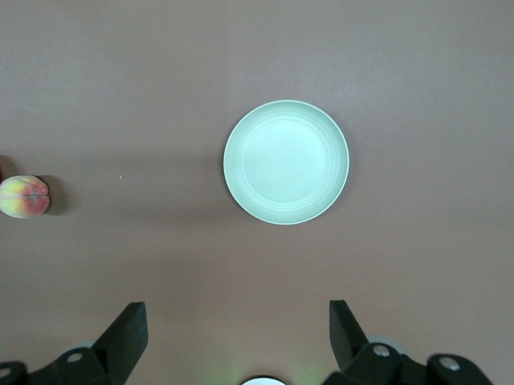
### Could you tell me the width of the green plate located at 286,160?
Approximately 223 mm

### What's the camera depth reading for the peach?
Approximately 543 mm

